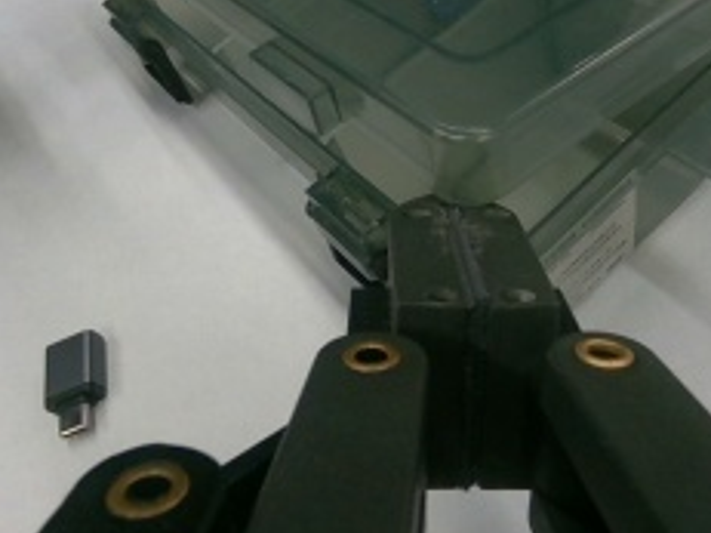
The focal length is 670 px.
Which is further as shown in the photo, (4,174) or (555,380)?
(4,174)

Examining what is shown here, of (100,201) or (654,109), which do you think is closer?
(654,109)

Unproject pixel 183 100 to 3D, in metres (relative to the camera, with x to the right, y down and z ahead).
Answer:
(-0.055, -0.054, 0.222)

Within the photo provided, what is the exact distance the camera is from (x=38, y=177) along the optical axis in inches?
9.20

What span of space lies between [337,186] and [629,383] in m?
0.076

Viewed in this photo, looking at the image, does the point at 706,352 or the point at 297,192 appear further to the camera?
the point at 297,192

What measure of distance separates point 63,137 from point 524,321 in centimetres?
21.1

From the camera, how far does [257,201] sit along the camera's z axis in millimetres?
193

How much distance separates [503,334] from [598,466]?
0.070 ft

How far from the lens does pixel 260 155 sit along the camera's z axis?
0.664 ft

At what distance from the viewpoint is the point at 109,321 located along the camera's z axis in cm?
18.8

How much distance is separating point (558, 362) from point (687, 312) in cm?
8.0

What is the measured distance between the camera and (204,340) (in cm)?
17.4

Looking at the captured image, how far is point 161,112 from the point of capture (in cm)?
23.0

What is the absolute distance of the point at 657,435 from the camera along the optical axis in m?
0.059

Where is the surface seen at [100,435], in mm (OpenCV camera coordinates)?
(-63, 42, 170)

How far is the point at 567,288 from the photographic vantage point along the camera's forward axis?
132 millimetres
